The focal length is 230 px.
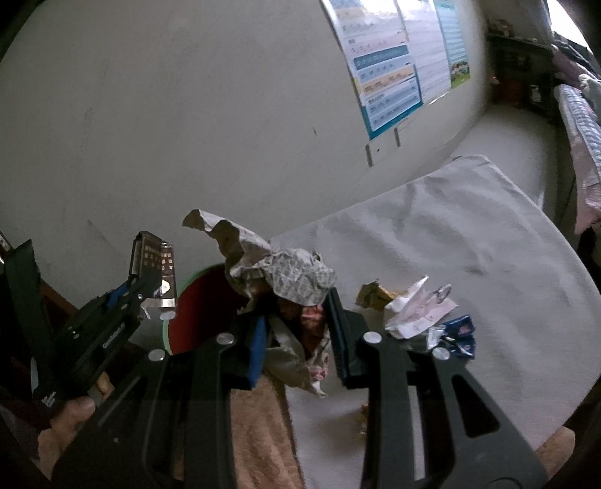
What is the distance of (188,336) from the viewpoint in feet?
1.35

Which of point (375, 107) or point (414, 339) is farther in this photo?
point (375, 107)

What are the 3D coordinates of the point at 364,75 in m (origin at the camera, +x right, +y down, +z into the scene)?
(0.199, -0.496, 0.560)

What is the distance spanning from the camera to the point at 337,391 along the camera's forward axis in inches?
9.42

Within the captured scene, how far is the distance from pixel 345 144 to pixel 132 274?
2.104ft

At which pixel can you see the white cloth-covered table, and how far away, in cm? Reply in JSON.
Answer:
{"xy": [470, 241], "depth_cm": 29.4}

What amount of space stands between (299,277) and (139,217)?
48.1 centimetres

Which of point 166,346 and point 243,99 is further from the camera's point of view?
point 243,99

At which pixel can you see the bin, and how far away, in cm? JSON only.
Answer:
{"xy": [195, 309], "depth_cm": 44.9}

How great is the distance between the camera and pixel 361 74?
1.821 ft

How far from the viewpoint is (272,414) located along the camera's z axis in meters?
0.23

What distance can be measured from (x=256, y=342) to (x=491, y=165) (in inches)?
22.11

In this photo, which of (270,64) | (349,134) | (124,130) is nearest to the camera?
(124,130)

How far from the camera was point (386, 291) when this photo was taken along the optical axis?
0.26 meters

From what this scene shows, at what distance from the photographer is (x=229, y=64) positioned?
1.241 feet

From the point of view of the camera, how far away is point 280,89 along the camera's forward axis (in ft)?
1.54

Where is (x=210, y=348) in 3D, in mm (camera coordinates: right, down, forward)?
(-31, 40, 71)

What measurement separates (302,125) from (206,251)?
0.41 meters

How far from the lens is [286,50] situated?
1.382ft
